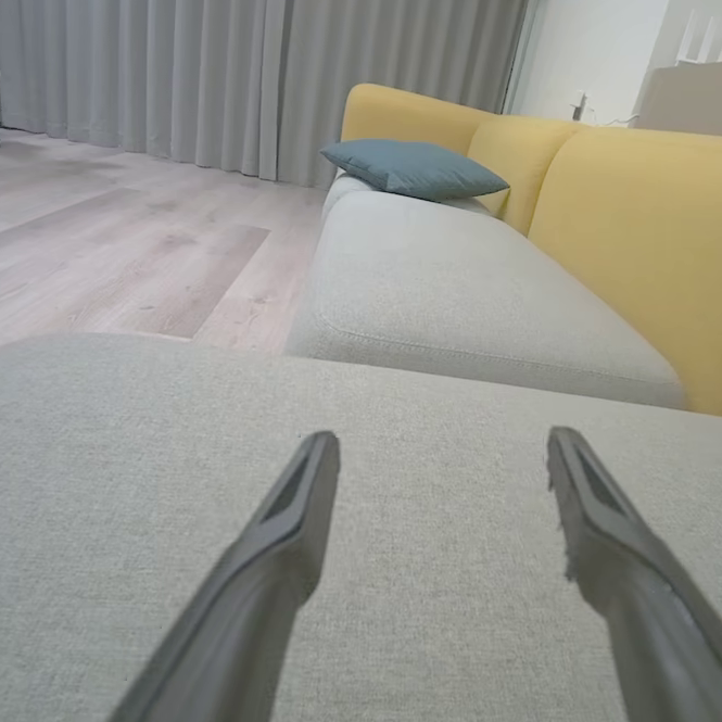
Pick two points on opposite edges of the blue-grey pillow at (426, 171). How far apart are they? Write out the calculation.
Actual span ≈ 64.6 cm
Opposite edges: (321, 150), (507, 187)
Span in the image = √((507 − 321)² + (187 − 150)²) = 190 px
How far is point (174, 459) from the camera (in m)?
0.306
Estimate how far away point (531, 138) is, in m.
1.769
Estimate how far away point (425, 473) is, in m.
0.337
